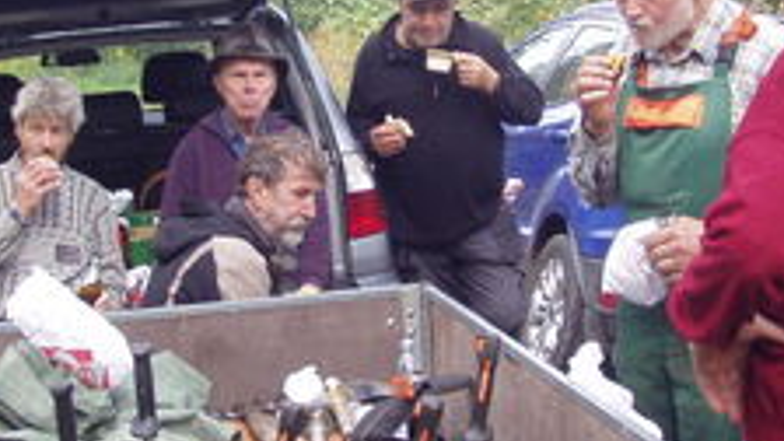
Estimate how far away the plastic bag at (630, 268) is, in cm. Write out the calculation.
Edges: (640, 220), (640, 307)
True size ≈ 21.4 cm
Size in the image = 307 - 220 = 87 px
Focal length ≈ 1390 px
Depth = focal length × true size / size in the image = 1390 × 21.4 / 87 = 341.9 cm
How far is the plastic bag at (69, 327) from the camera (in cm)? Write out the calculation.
Edges: (14, 288), (131, 376)
True size ≈ 35.3 cm
Size in the image = √((131 - 14)² + (376 - 288)²) = 146 px
Depth = focal length × true size / size in the image = 1390 × 35.3 / 146 = 336.1 cm
